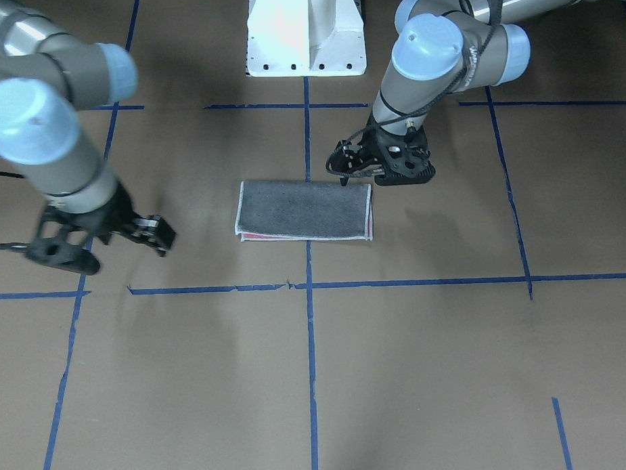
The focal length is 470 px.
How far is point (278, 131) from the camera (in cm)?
96.3
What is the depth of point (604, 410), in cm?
76.7
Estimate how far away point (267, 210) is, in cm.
88.4
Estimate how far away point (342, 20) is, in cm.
105.8
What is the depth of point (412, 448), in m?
0.731
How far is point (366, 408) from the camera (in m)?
0.753
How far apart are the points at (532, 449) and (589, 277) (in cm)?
32.7
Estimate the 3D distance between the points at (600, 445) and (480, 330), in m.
0.251
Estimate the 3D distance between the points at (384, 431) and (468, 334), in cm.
21.7
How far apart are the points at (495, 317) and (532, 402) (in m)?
0.146
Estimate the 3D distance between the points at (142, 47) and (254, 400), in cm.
79.8
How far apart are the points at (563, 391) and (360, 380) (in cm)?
33.9
